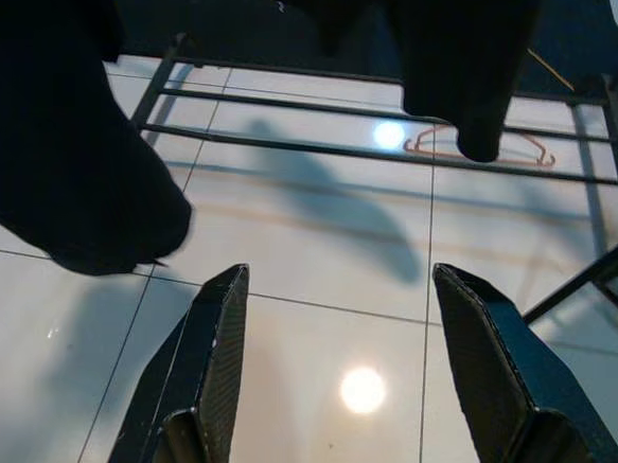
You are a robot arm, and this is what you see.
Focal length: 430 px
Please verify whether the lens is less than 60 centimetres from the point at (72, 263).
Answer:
Yes.
